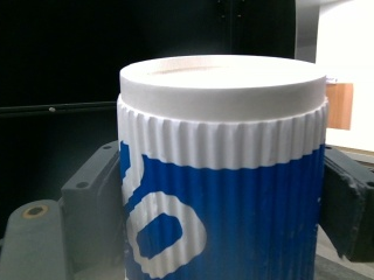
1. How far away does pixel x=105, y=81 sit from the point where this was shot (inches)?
48.0 in
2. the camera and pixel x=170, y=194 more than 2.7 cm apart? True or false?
true
